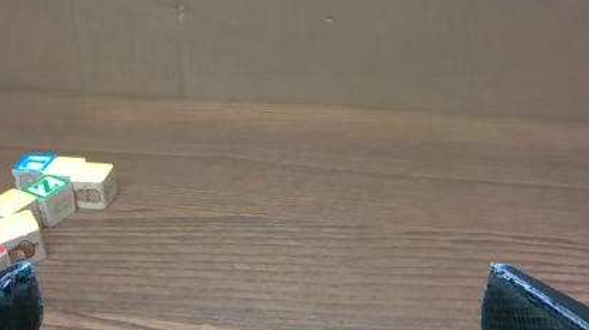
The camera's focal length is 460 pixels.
the green-printed cube depth from viewpoint - 391 millimeters.
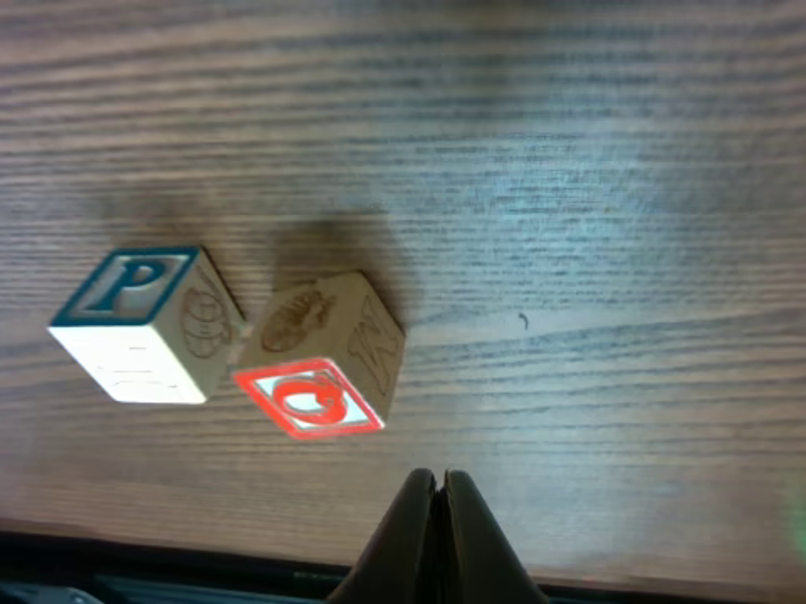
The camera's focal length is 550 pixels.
the pale wooden block @ 324,351 depth from viewpoint - 125 millimeters.
